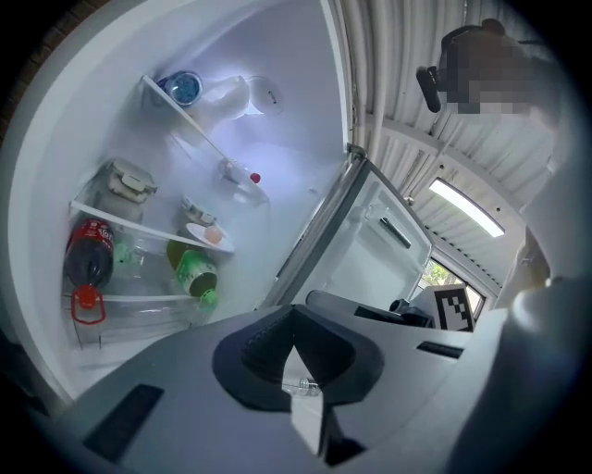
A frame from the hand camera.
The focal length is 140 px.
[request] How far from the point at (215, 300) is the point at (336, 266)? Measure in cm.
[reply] 34.7 cm
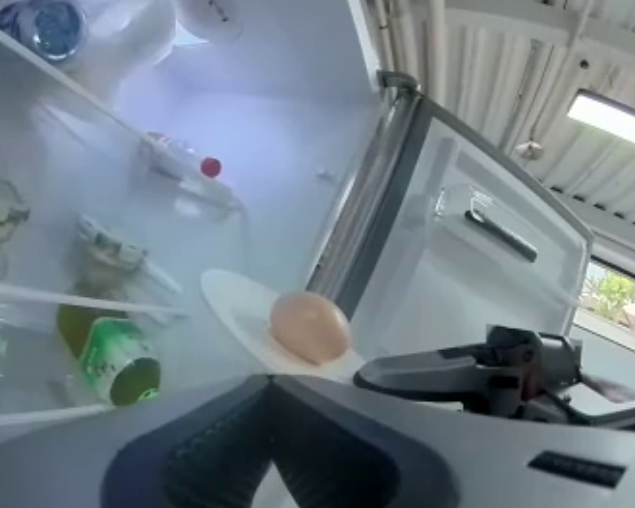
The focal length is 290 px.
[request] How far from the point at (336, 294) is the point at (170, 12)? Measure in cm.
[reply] 43.9 cm
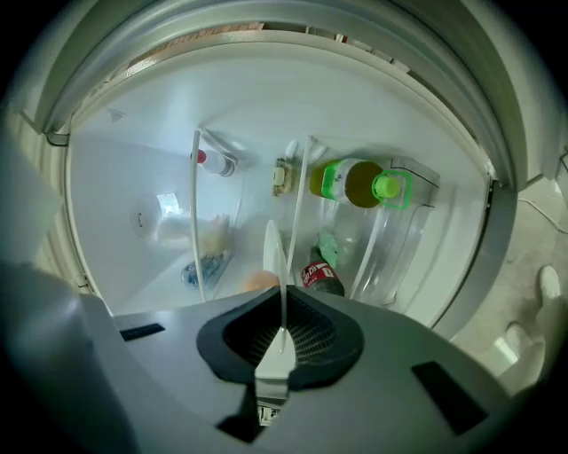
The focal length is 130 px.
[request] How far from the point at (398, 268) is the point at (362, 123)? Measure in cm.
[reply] 32.0 cm
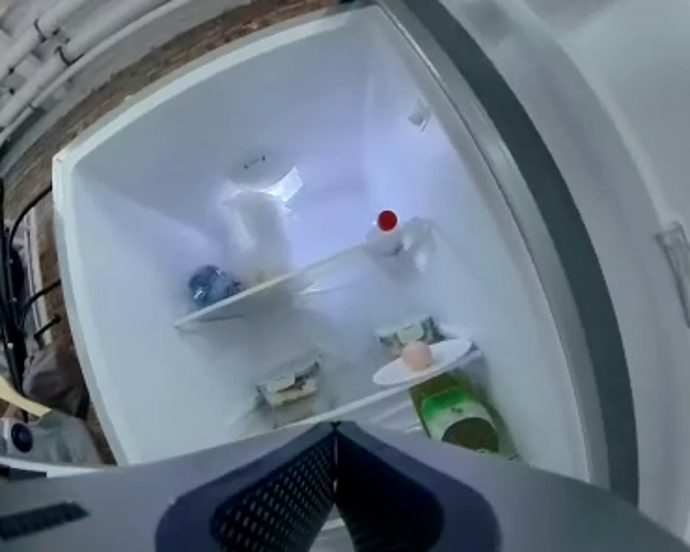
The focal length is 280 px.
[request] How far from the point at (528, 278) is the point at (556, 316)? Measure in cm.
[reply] 4.2 cm
